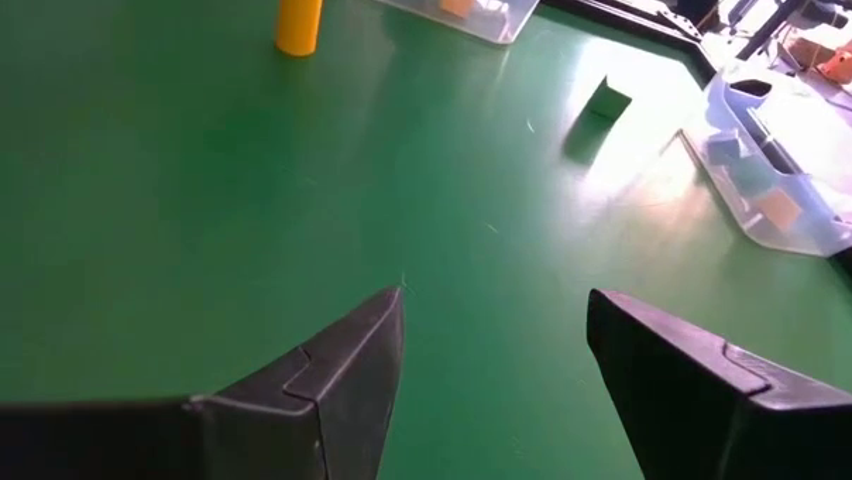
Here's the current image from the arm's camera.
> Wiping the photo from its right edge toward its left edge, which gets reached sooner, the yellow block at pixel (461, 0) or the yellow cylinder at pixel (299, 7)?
the yellow block
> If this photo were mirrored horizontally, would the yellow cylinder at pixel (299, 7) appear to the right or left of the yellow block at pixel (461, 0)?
right
